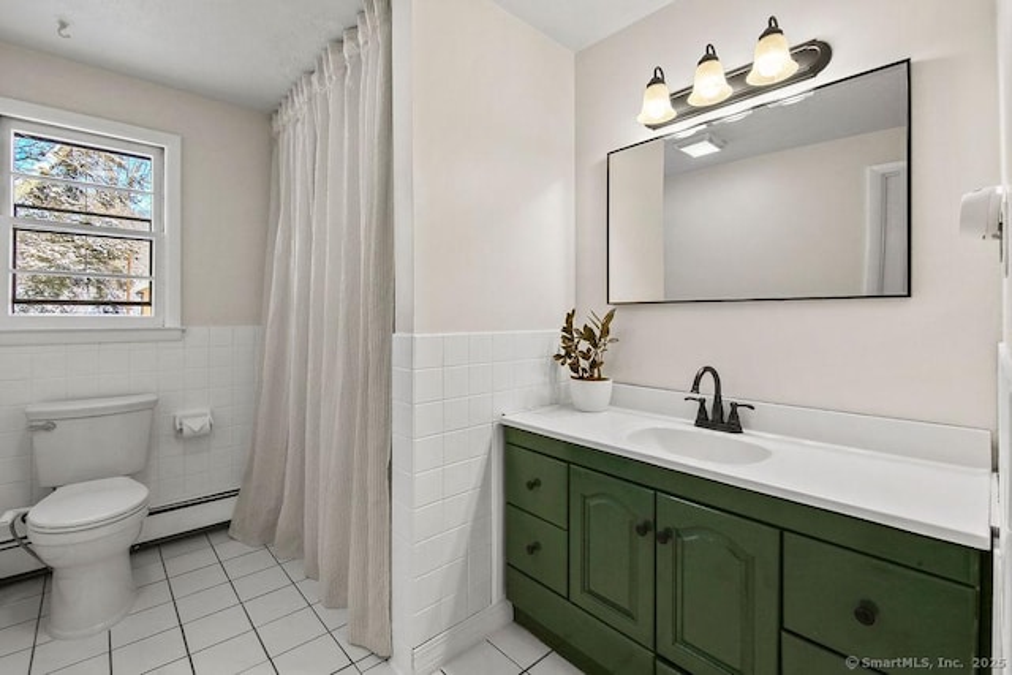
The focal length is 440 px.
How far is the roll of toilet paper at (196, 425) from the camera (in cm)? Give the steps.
Opposite edges: (173, 423), (213, 423)
Physical span ≈ 22.6 cm
Span in the image = 213 - 173 = 40 px
Depth = focal length × physical span / span in the image = 440 × 22.6 / 40 = 248.6 cm
